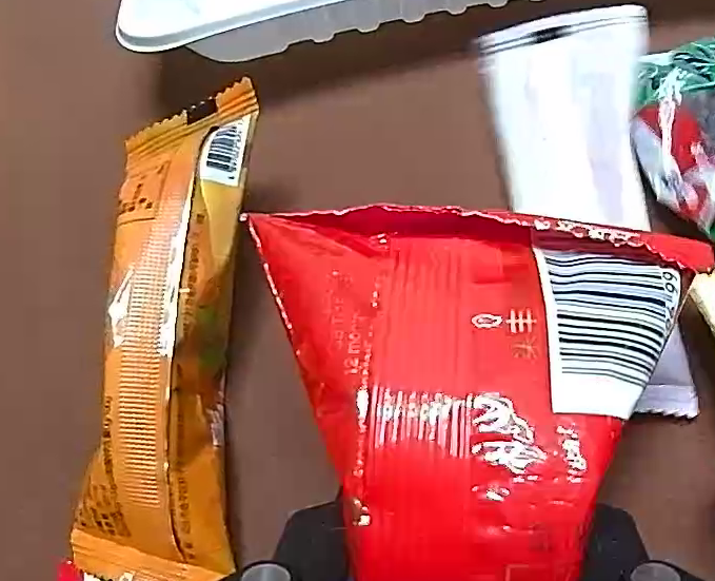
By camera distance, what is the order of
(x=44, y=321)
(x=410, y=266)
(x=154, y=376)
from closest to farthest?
(x=410, y=266) → (x=154, y=376) → (x=44, y=321)

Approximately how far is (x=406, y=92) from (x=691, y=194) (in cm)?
8.8

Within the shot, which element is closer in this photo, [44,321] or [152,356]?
[152,356]

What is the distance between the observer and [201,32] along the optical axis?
0.191 meters

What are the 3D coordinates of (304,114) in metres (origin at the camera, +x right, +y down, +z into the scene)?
(-0.017, -0.053, 0.192)

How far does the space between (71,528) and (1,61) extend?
0.733 ft

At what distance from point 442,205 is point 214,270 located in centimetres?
6.1

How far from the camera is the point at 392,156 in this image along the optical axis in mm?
176

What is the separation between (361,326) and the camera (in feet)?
0.322

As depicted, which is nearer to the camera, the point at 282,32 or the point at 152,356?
the point at 152,356

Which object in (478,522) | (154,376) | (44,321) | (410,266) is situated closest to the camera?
(478,522)

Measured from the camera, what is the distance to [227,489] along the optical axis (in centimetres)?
14.0

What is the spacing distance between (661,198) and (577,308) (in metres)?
0.074

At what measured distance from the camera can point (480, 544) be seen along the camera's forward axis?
0.251ft

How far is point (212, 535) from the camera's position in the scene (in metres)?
0.132

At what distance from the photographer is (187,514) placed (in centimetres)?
13.0

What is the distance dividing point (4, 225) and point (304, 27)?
4.75 inches

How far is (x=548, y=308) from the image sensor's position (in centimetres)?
9.4

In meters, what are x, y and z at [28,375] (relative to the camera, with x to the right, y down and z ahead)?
(-0.094, 0.023, 0.167)

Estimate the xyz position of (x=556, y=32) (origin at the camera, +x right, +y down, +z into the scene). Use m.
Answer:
(0.058, -0.079, 0.180)

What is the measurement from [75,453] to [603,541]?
0.420 ft

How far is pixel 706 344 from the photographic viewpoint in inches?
5.41
